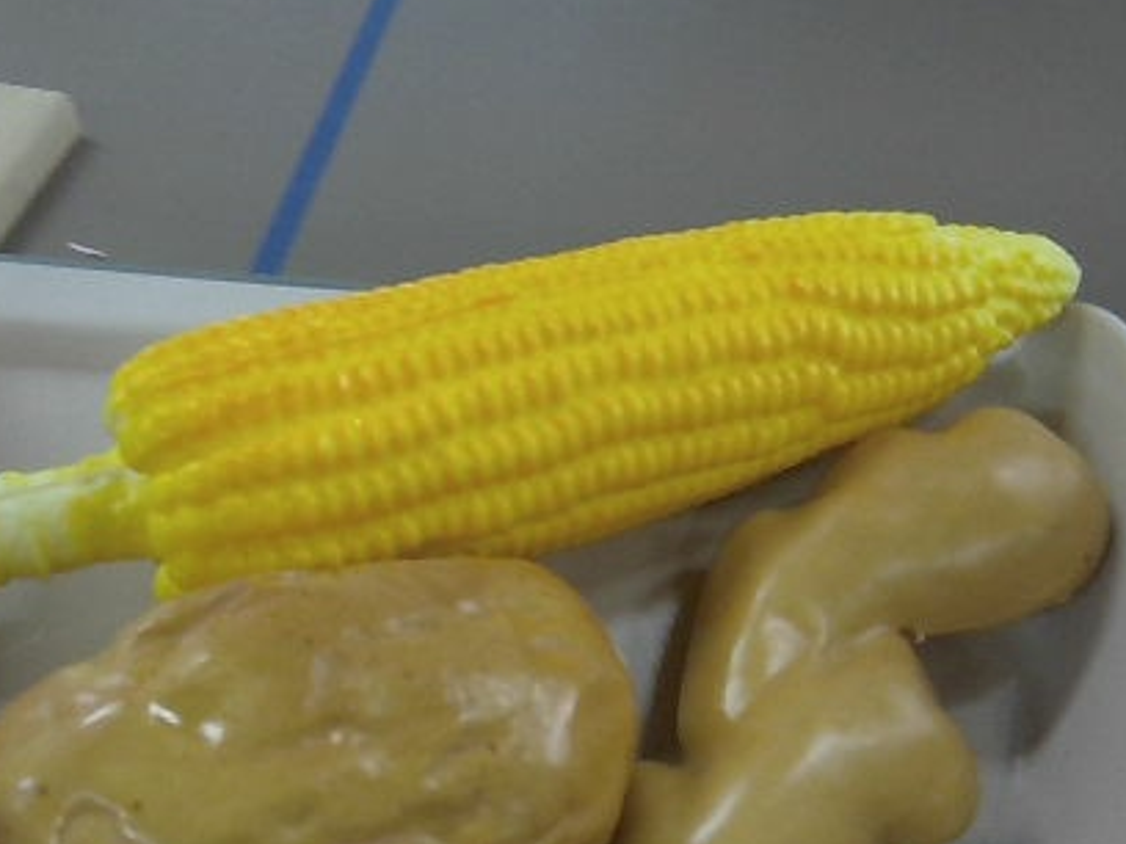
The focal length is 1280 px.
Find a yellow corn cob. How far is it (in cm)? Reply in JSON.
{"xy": [531, 406], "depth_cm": 19.3}
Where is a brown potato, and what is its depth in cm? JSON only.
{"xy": [216, 820], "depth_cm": 14.8}
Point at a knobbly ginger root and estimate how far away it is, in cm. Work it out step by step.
Position in the image: (823, 762)
Opposite edges: (683, 687), (968, 826)
Size in pixels = √((968 − 683)² + (826 − 687)²) = 317 px
True size ≈ 4.5 cm
Depth = focal length × true size ÷ size in pixels = 1280 × 4.5 ÷ 317 = 18.2 cm
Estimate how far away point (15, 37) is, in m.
0.490
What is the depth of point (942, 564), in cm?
20.1
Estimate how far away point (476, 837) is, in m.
0.154
